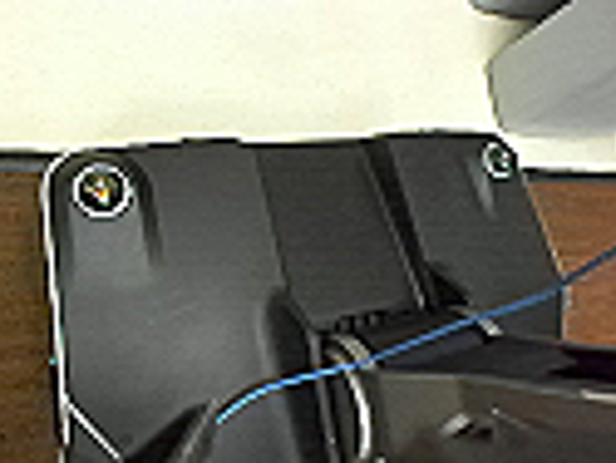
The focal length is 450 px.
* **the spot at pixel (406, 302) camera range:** 56 centimetres.
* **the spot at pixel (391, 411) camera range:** 37 centimetres.
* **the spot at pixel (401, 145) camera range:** 60 centimetres.
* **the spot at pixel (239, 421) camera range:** 41 centimetres.
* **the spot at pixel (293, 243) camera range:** 53 centimetres.
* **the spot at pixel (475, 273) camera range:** 59 centimetres.
